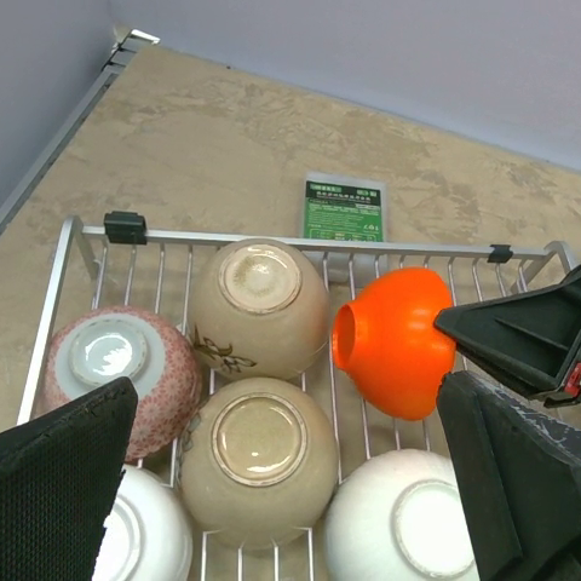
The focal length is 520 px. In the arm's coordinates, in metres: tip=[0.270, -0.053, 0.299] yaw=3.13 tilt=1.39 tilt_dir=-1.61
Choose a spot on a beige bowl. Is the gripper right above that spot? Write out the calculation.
Beige bowl: at (257, 472)
Where the gripper would land: (258, 505)
Error right in the image ≈ -0.003 m
Error up in the image ≈ 0.017 m
Image right, in the arm's axes = (cos(yaw), sin(yaw)) = (cos(3.13), sin(3.13)) = (-1.000, 0.012)
Image up, in the arm's axes = (-sin(yaw), cos(yaw)) = (-0.012, -1.000)
Move = error right × image right + error up × image up = -0.003 × (-1.000, 0.012) + 0.017 × (-0.012, -1.000) = (0.003, -0.017) m
Goal = tip + move = (0.270, -0.053) + (0.003, -0.017) = (0.273, -0.070) m
Length of the move = √(0.003² + (-0.017)²) = 0.017 m
Lined up (within 0.02 m)? 0.017 < 0.02, so yes
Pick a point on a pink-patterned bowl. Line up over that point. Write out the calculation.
Pink-patterned bowl: at (118, 344)
Where the gripper would land: (258, 505)
Error right in the image ≈ -0.099 m
Error up in the image ≈ 0.096 m
Image right, in the arm's axes = (cos(yaw), sin(yaw)) = (cos(3.13), sin(3.13)) = (-1.000, 0.012)
Image up, in the arm's axes = (-sin(yaw), cos(yaw)) = (-0.012, -1.000)
Move = error right × image right + error up × image up = -0.099 × (-1.000, 0.012) + 0.096 × (-0.012, -1.000) = (0.098, -0.097) m
Goal = tip + move = (0.270, -0.053) + (0.098, -0.097) = (0.368, -0.150) m
Length of the move = √(0.098² + (-0.097)²) = 0.138 m
Lined up already (within 0.02 m)? 0.138 ≥ 0.02, so no
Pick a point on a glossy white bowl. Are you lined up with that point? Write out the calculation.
Glossy white bowl: at (396, 519)
Where the gripper would land: (258, 505)
Error right in the image ≈ 0.080 m
Error up in the image ≈ -0.007 m
Image right, in the arm's axes = (cos(yaw), sin(yaw)) = (cos(3.13), sin(3.13)) = (-1.000, 0.012)
Image up, in the arm's axes = (-sin(yaw), cos(yaw)) = (-0.012, -1.000)
Move = error right × image right + error up × image up = 0.080 × (-1.000, 0.012) + (-0.007) × (-0.012, -1.000) = (-0.080, 0.008) m
Goal = tip + move = (0.270, -0.053) + (-0.080, 0.008) = (0.190, -0.045) m
Length of the move = √((-0.080)² + 0.008²) = 0.080 m
Lined up (within 0.02 m)? 0.080 ≥ 0.02, so no
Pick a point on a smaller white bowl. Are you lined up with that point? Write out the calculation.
Smaller white bowl: at (147, 547)
Where the gripper would land: (258, 505)
Error right in the image ≈ -0.062 m
Error up in the image ≈ -0.023 m
Image right, in the arm's axes = (cos(yaw), sin(yaw)) = (cos(3.13), sin(3.13)) = (-1.000, 0.012)
Image up, in the arm's axes = (-sin(yaw), cos(yaw)) = (-0.012, -1.000)
Move = error right × image right + error up × image up = -0.062 × (-1.000, 0.012) + (-0.023) × (-0.012, -1.000) = (0.062, 0.022) m
Goal = tip + move = (0.270, -0.053) + (0.062, 0.022) = (0.332, -0.031) m
Length of the move = √(0.062² + 0.022²) = 0.066 m
Lined up (within 0.02 m)? 0.066 ≥ 0.02, so no
